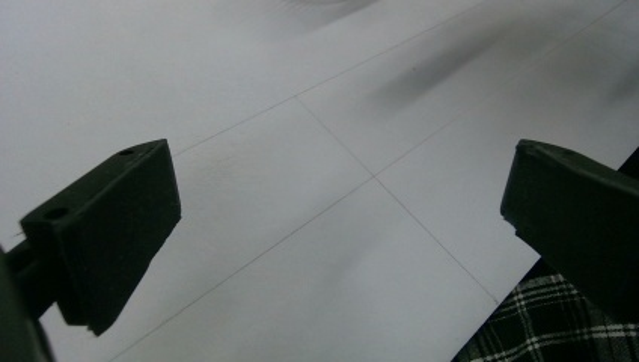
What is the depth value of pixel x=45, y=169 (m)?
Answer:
About 0.209 meters.
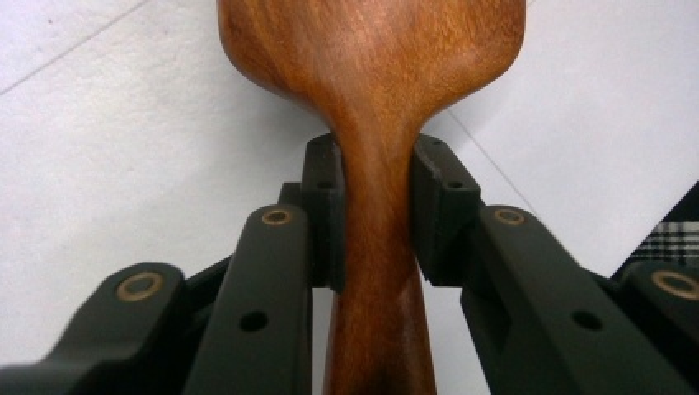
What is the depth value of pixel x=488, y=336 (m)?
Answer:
About 0.071 meters.
